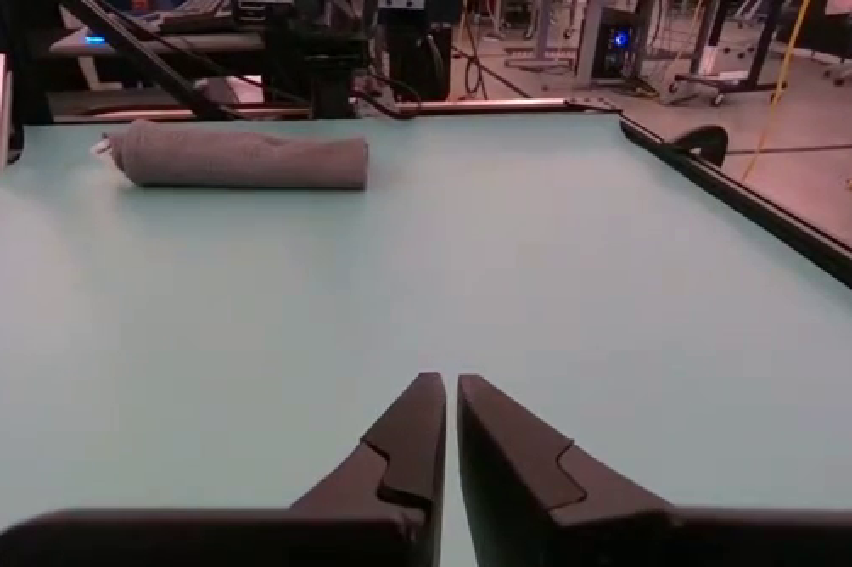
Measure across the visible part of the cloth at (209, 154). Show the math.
Real span ≈ 26.2 cm
Endpoints: (112, 153), (367, 157)
Apparent span = sqrt((367 - 112)^2 + (157 - 153)^2) = 255 px
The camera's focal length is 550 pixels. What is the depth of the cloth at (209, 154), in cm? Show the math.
Depth = focal length * real span / apparent span = 550 * 26.2 / 255 = 56.5 cm
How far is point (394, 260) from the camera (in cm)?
43.1
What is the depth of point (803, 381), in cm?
31.0
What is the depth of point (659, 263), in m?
0.428
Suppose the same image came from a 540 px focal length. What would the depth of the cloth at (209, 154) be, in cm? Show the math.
Depth = focal length * real span / apparent span = 540 * 26.2 / 255 = 55.5 cm
